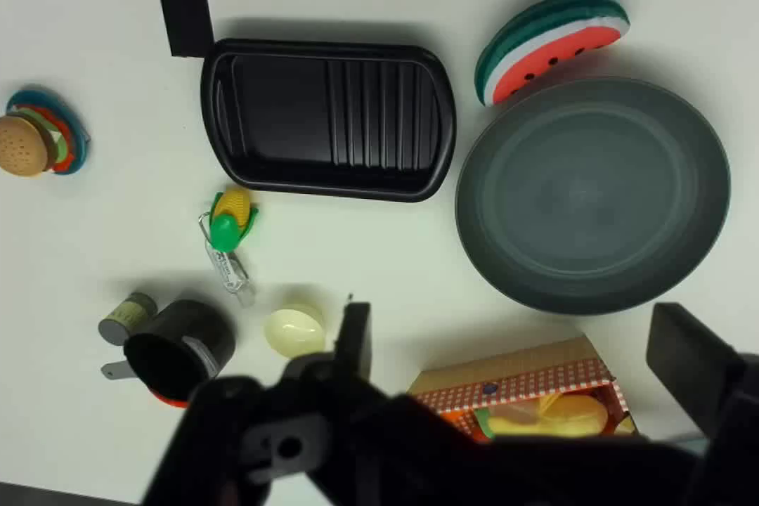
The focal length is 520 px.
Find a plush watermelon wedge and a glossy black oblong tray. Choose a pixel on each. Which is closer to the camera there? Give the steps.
Plush watermelon wedge: at (561, 29), depth: about 41.0 cm
Glossy black oblong tray: at (329, 117), depth: about 52.9 cm
Compare the depths: 41.0 < 52.9
Closer: plush watermelon wedge
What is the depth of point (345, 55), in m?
0.47
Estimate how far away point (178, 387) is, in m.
0.67
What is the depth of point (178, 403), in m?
0.68
